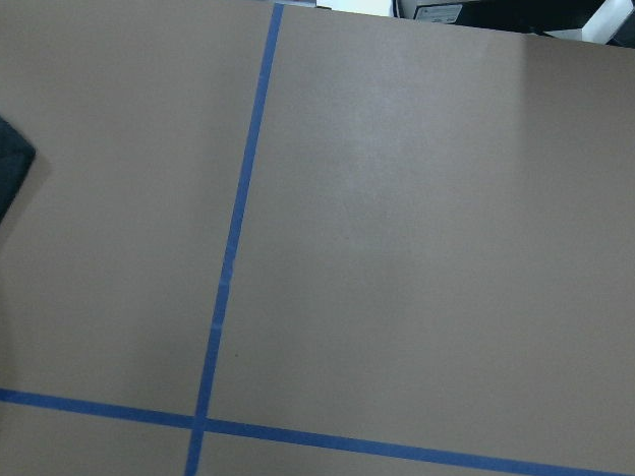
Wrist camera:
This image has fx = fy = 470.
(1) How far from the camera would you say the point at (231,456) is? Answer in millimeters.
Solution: The point at (231,456) sits about 377 millimeters away.
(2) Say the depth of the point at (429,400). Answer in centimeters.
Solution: Roughly 38.9 centimeters.
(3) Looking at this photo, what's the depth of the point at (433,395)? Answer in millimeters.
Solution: It's about 390 millimeters away.
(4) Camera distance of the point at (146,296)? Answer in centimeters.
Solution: The depth is 40.5 centimeters.
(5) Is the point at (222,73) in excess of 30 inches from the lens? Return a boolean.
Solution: False
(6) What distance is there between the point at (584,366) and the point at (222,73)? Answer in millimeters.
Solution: approx 419 millimeters
